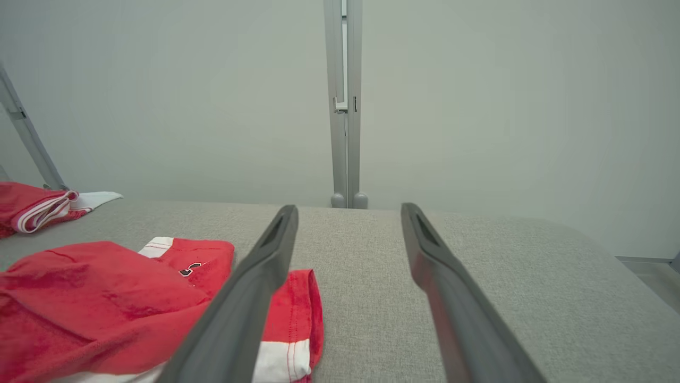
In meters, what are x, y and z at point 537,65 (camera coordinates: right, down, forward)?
(0.421, -0.267, 0.546)

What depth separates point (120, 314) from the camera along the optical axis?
0.707ft

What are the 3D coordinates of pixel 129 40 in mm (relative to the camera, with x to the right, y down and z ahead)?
(-525, -372, 625)

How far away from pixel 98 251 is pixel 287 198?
1.766ft

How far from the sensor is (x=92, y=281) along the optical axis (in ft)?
0.724

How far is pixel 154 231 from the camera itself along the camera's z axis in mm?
388

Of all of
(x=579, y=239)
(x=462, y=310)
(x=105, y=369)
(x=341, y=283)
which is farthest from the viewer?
(x=579, y=239)

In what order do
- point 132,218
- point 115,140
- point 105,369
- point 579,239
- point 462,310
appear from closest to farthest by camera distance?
point 462,310 → point 105,369 → point 579,239 → point 132,218 → point 115,140

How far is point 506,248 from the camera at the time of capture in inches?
13.87

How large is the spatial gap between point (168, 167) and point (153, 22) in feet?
1.269

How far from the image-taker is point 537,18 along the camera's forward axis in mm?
508

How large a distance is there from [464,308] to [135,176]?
102.1 centimetres

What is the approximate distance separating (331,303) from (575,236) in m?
0.391

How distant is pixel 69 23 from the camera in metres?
0.620

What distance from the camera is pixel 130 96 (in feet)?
2.278

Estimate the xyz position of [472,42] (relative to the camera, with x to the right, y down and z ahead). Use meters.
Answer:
(0.278, -0.311, 0.546)

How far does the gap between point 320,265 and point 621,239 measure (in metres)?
0.907

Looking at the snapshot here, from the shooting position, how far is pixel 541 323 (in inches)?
9.85

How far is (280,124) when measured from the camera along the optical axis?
2.230 ft

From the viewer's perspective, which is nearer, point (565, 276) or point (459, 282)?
point (459, 282)

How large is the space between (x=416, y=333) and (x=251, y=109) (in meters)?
0.623

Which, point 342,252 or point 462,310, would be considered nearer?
point 462,310

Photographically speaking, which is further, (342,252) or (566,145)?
(566,145)
